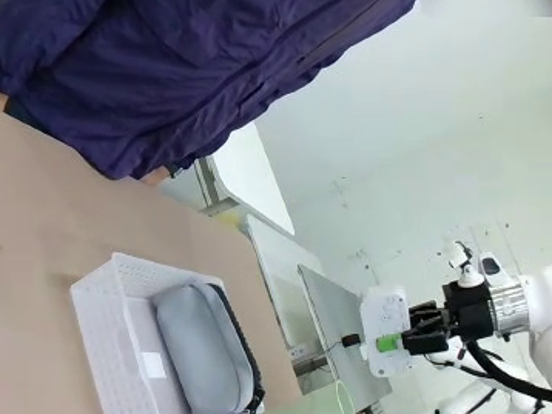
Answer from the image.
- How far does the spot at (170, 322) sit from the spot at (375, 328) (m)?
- about 0.30 m
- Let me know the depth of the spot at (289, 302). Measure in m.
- about 1.86 m
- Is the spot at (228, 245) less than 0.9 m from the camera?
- no
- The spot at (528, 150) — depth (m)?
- about 3.34 m
